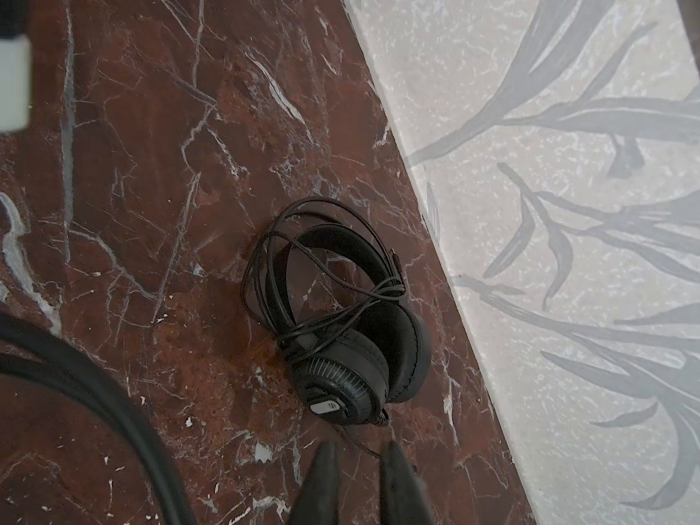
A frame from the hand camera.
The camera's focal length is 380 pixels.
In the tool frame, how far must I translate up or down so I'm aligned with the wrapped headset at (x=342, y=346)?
Down 5.7in.
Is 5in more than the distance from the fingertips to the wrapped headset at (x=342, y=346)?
No.
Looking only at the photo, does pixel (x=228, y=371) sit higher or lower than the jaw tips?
Higher.
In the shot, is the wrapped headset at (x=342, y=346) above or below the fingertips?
Above.
